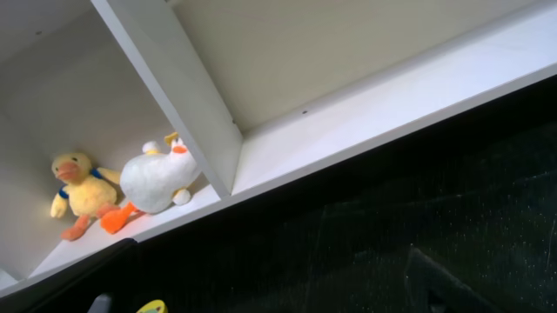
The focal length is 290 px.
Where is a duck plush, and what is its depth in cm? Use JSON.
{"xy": [88, 192], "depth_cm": 45.4}
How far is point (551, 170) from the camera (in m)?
0.28
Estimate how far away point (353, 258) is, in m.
0.30
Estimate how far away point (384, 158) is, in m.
0.40
